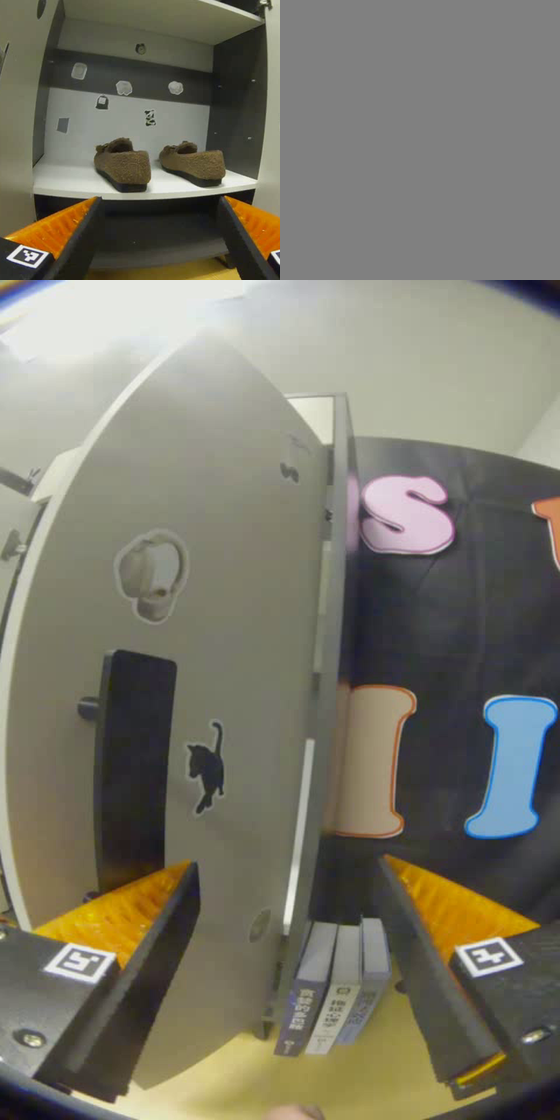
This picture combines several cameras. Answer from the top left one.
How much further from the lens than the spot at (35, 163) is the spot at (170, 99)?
6.1 inches
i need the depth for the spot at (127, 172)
14.9 inches
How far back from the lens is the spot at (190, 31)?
21.8 inches
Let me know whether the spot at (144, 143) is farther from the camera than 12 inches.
Yep
